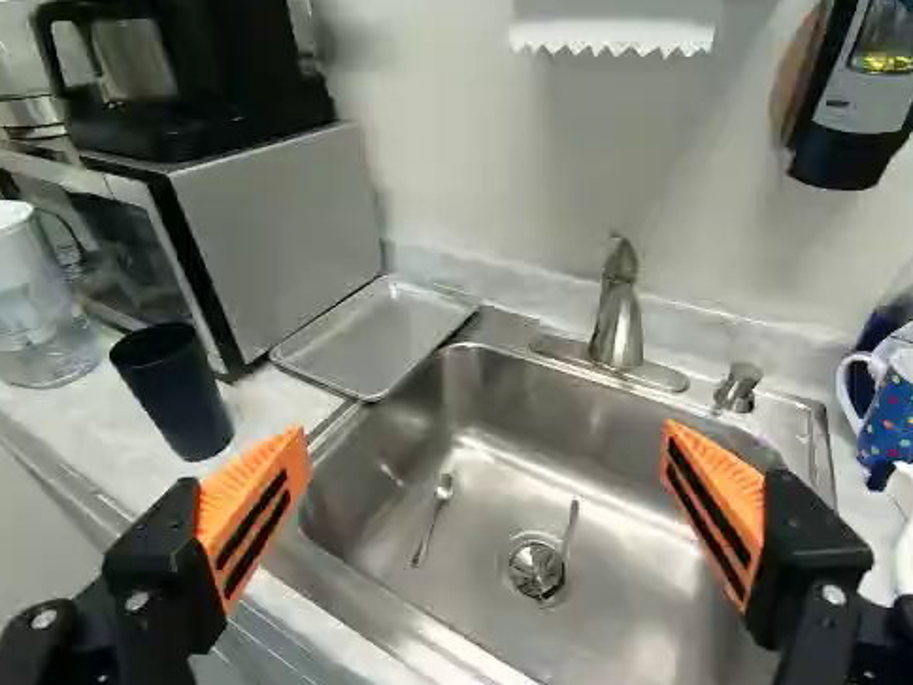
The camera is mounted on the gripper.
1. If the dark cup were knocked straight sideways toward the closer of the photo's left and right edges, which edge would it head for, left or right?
left
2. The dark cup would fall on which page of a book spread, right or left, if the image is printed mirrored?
right
